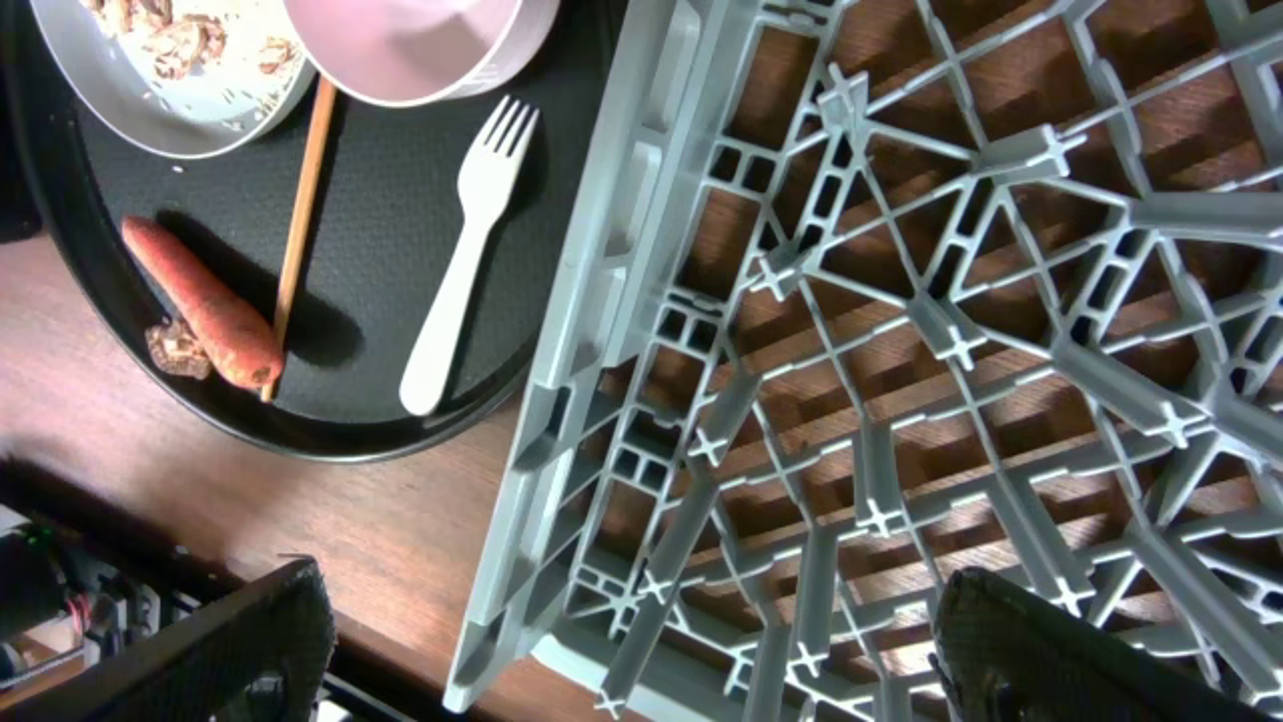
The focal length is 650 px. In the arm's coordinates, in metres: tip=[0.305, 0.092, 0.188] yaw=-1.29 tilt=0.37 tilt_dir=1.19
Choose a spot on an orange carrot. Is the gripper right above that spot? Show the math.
Orange carrot: pixel (233, 331)
Where the gripper would land: (772, 353)
Offset right in the image ≈ -0.268 m
Offset up in the image ≈ -0.002 m
Image right, in the arm's axes = (cos(yaw), sin(yaw)) = (cos(-1.29), sin(-1.29)) = (0.277, -0.961)
Image up, in the arm's axes = (-sin(yaw), cos(yaw)) = (0.961, 0.277)
Move = offset right * image right + offset up * image up = -0.268 * (0.277, -0.961) + (-0.002) * (0.961, 0.277) = (-0.076, 0.257) m
New position = tip + move = (0.305, 0.092) + (-0.076, 0.257) = (0.229, 0.349) m
Length of the move = sqrt((-0.076)^2 + 0.257^2) = 0.268 m
Lined up (within 0.02 m)? 0.268 >= 0.02, so no
